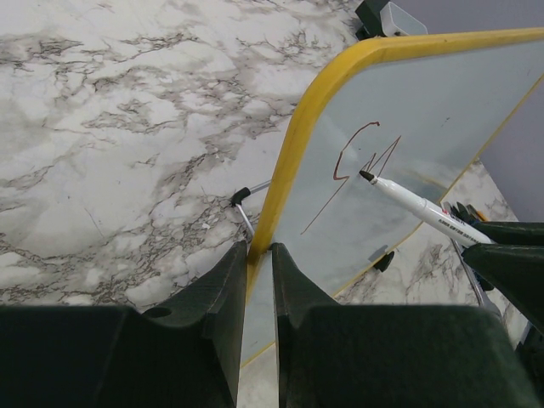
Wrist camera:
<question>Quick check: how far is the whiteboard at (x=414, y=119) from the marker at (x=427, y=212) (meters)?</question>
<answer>0.045 meters.</answer>
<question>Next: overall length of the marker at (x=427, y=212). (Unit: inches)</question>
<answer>2.8 inches.</answer>
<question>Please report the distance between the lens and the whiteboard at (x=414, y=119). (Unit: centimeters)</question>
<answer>15.7 centimeters.</answer>
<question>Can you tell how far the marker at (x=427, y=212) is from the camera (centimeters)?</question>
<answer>16.1 centimeters.</answer>
